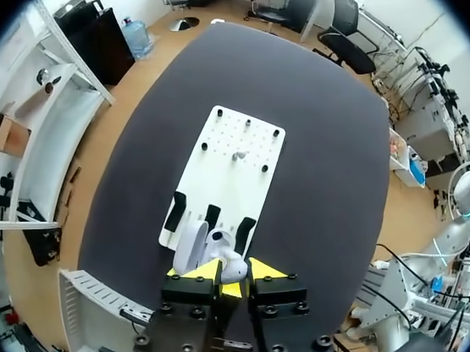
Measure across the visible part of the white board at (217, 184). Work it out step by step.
Physical size ≈ 15.8 cm
Edges: (184, 172), (263, 202)
Size in the image = √((263 - 184)² + (202 - 172)²) = 85 px
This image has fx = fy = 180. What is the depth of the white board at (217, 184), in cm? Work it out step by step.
Depth = focal length × physical size / size in the image = 180 × 15.8 / 85 = 33.5 cm
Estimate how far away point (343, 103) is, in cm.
39.3
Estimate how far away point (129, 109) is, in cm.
106.5
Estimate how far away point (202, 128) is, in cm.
34.1
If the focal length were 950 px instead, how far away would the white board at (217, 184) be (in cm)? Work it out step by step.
Depth = focal length × physical size / size in the image = 950 × 15.8 / 85 = 176.6 cm
